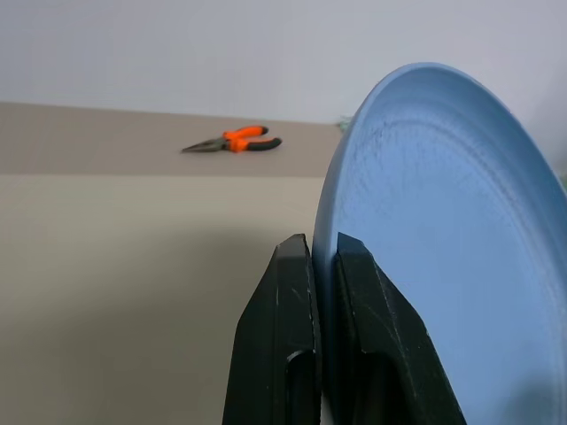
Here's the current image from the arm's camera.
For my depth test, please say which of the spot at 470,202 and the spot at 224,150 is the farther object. The spot at 224,150
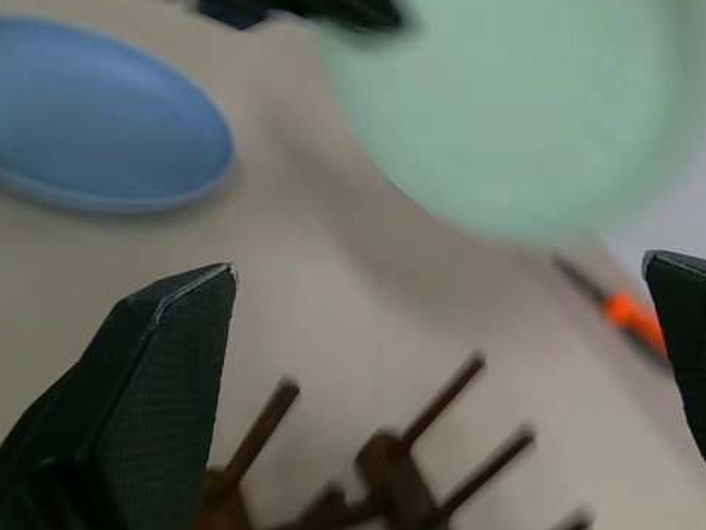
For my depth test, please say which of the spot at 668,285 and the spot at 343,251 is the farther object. The spot at 343,251
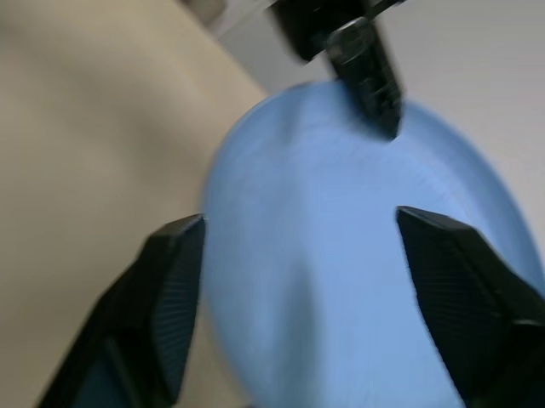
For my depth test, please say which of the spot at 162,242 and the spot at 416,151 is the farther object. The spot at 416,151
